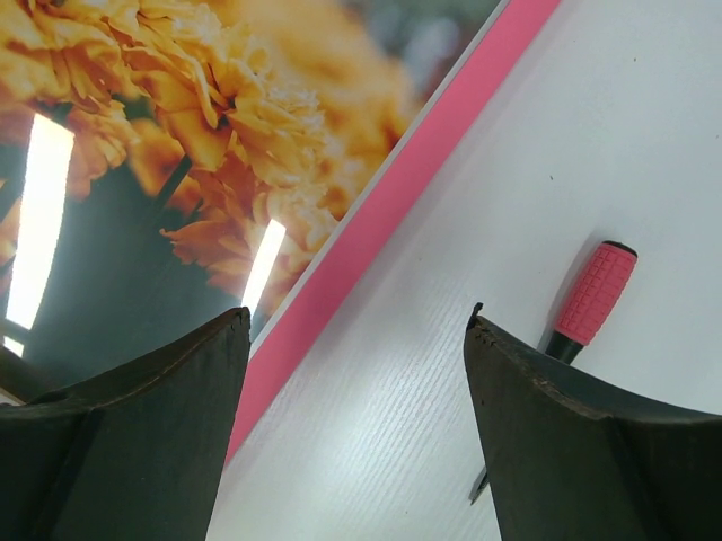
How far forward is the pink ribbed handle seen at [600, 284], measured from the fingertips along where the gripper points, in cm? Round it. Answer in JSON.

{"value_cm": 6}

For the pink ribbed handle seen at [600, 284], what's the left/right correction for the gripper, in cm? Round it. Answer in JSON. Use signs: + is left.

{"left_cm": -12}

